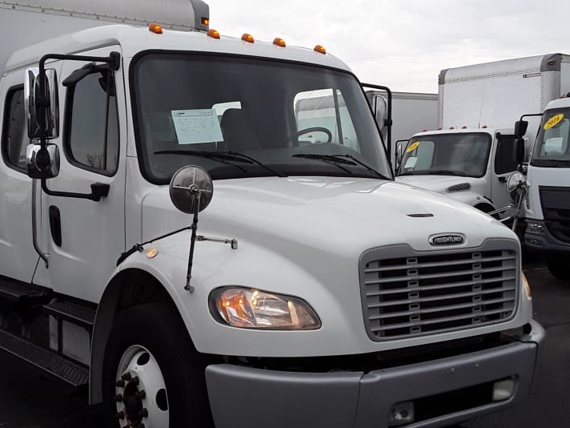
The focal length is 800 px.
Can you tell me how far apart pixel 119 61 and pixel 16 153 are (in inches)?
62.8

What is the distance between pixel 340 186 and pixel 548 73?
10.8 metres

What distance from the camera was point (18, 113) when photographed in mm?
5706

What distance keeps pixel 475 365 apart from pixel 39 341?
9.97ft

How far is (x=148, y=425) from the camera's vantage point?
3851 mm

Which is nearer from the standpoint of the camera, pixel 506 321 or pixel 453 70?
pixel 506 321

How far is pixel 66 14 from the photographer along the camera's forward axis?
21.0 feet

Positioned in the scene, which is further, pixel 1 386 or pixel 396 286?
pixel 1 386

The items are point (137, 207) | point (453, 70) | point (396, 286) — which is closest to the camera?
point (396, 286)

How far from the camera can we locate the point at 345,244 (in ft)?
11.6

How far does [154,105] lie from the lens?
175 inches

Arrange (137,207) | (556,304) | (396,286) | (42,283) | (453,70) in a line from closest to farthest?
(396,286) → (137,207) → (42,283) → (556,304) → (453,70)

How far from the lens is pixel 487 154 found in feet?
43.1

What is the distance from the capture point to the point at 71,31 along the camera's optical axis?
253 inches

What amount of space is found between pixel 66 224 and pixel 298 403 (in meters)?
2.27

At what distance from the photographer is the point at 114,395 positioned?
4.11 metres

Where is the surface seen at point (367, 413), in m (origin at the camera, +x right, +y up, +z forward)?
(0.34, -0.83, 3.37)

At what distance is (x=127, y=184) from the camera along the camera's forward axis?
438cm

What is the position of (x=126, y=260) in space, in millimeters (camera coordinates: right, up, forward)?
(-813, -237, 4082)

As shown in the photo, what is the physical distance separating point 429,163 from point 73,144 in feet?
31.0

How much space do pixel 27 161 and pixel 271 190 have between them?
189 centimetres

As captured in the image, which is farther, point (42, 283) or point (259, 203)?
point (42, 283)

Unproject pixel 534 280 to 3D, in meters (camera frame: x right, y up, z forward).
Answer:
(3.61, -0.96, 11.92)
